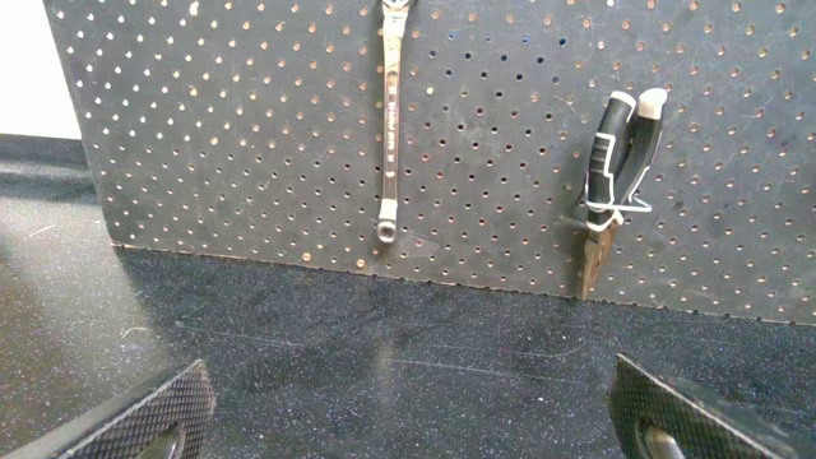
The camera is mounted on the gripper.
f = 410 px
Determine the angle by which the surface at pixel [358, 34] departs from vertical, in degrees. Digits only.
5
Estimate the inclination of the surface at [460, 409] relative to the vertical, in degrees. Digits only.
90
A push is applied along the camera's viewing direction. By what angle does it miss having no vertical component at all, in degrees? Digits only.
30
